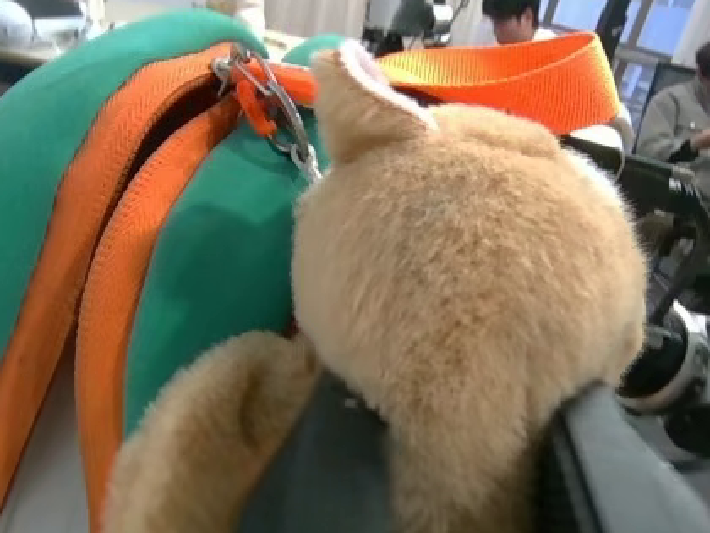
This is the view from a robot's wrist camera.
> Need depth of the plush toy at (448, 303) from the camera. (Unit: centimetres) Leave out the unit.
7
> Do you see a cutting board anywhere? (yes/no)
No.
